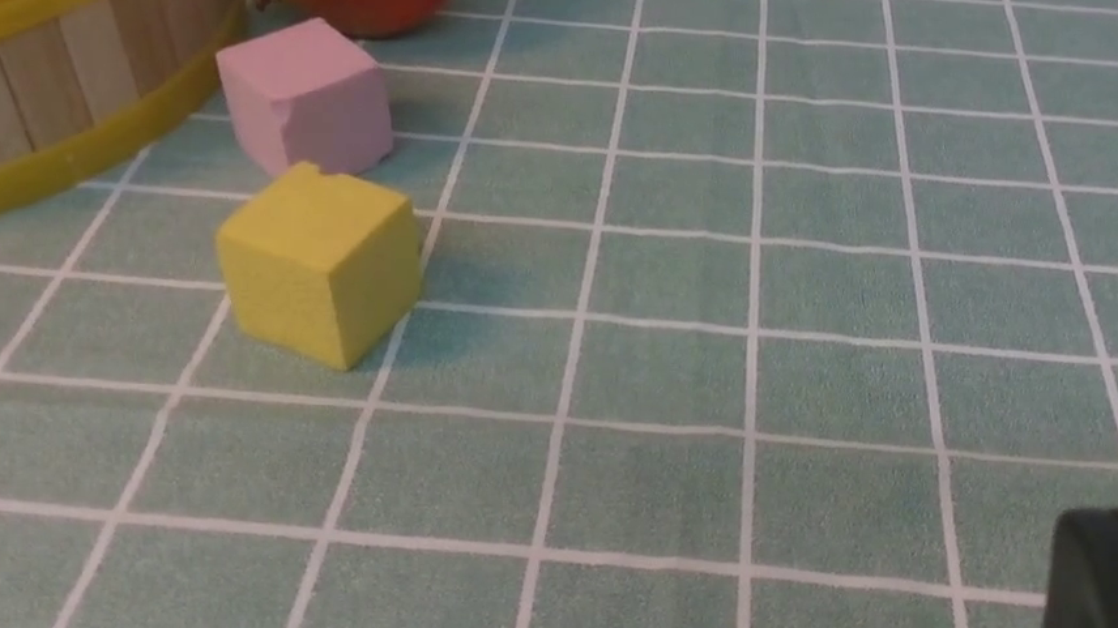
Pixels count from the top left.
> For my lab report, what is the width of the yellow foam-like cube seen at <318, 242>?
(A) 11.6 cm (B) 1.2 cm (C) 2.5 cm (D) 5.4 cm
(D) 5.4 cm
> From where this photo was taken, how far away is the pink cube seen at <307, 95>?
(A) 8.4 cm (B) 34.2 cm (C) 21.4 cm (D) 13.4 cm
(B) 34.2 cm
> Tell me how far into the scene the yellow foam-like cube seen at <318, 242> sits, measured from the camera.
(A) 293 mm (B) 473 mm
(A) 293 mm
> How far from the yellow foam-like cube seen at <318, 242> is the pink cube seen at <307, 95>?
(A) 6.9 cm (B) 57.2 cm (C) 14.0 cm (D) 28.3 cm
(A) 6.9 cm
